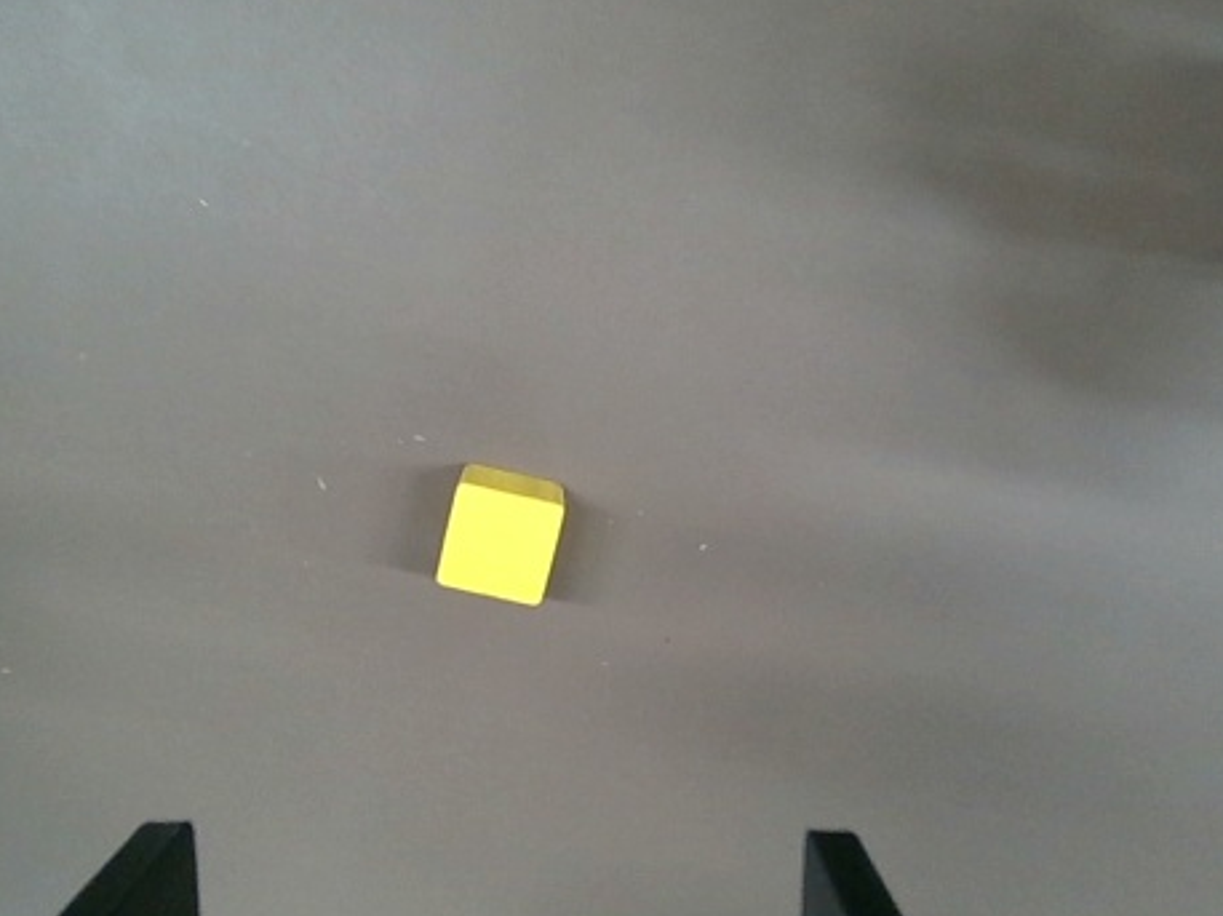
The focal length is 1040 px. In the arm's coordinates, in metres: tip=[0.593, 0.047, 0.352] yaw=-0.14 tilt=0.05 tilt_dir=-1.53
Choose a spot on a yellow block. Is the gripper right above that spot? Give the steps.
Yellow block: at (503, 527)
Where the gripper would land: (540, 494)
Gap right in the image ≈ -0.017 m
Gap up in the image ≈ -0.014 m
Image right, in the arm's axes = (cos(yaw), sin(yaw)) = (cos(-0.14), sin(-0.14)) = (0.990, -0.140)
Image up, in the arm's axes = (-sin(yaw), cos(yaw)) = (0.140, 0.990)
Move = gap right * image right + gap up * image up = -0.017 * (0.990, -0.140) + (-0.014) * (0.140, 0.990) = (-0.019, -0.011) m
Goal = tip + move = (0.593, 0.047) + (-0.019, -0.011) = (0.574, 0.036) m
Length of the move = sqrt((-0.019)^2 + (-0.011)^2) = 0.022 m
Lined up (within 0.02 m)? 0.022 >= 0.02, so no
